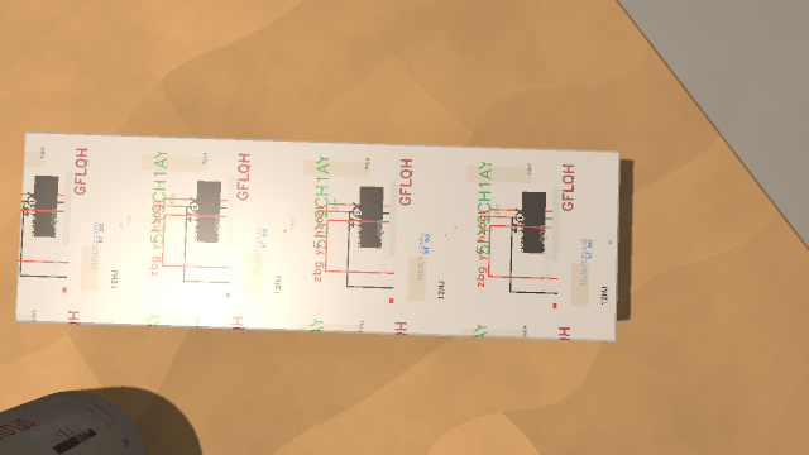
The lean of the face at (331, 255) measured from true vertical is 90°.
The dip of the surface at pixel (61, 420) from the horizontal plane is 90°.
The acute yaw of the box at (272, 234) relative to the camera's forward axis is 87°.
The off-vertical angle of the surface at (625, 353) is 90°.
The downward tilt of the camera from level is 87°.
